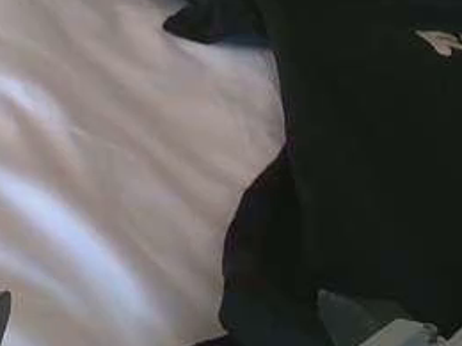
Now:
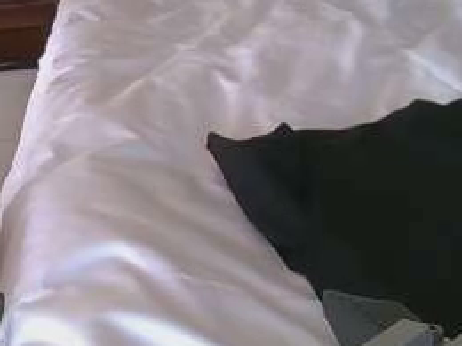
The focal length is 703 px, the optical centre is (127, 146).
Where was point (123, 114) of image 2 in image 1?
out of view
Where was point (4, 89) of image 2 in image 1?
out of view
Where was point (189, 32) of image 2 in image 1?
out of view
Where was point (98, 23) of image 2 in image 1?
out of view
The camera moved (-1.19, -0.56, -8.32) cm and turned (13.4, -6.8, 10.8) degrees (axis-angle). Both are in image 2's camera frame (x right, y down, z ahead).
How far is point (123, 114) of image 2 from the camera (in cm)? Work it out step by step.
In image 1: out of view, so can't triangulate
Depth ≈ 70.4 cm
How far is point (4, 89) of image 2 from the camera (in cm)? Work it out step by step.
In image 1: out of view, so can't triangulate
Depth ≈ 152.1 cm
